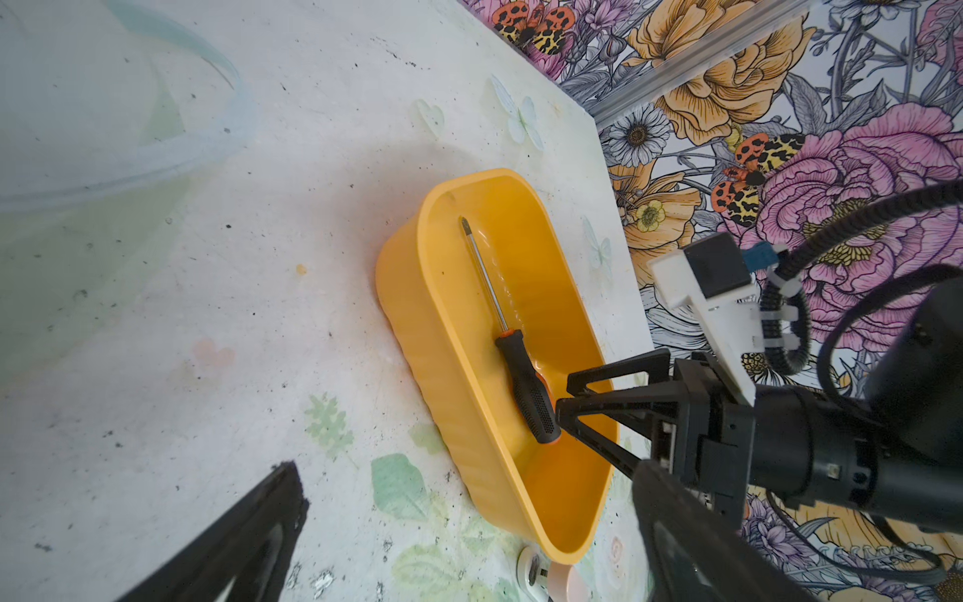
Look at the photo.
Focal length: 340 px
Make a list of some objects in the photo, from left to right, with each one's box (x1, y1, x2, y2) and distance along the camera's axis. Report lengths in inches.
- yellow plastic container: [376, 169, 612, 564], 7.1 in
- black screwdriver: [461, 217, 561, 443], 12.1 in

